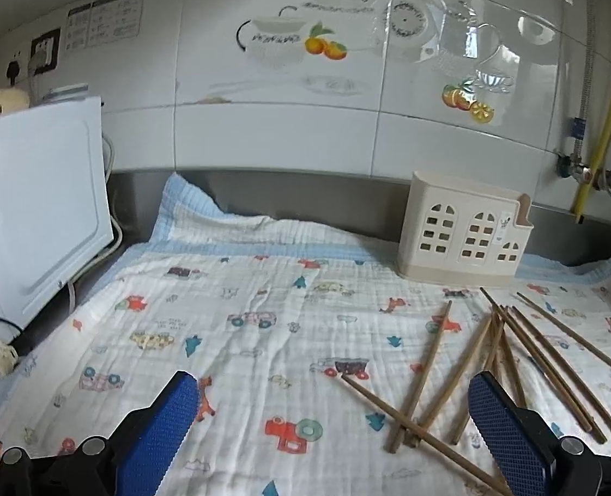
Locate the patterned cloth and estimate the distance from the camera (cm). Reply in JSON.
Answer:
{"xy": [244, 342], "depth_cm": 32.5}

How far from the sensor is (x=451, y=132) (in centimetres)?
50.3

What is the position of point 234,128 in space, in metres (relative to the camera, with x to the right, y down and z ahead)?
(-0.116, -0.195, 0.514)

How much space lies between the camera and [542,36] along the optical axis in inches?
15.95

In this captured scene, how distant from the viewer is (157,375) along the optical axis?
0.894 ft

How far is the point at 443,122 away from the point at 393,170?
0.12 metres

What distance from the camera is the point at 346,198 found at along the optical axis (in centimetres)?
53.5

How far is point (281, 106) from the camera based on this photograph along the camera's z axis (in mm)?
498

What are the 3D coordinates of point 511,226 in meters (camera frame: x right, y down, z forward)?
(0.287, -0.037, 0.408)

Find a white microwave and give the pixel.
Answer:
[20, 212]

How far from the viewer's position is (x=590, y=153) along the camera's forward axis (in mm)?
485

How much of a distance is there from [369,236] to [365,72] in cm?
27.4

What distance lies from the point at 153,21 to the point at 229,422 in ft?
1.93

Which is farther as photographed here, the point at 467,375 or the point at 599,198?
the point at 599,198

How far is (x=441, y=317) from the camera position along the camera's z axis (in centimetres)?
37.8

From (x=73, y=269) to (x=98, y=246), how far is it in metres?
0.07

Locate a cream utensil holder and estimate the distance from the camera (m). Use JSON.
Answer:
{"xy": [465, 225], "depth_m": 0.414}

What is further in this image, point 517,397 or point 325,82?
point 325,82

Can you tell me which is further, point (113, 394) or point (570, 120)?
point (570, 120)

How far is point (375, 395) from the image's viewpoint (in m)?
0.27
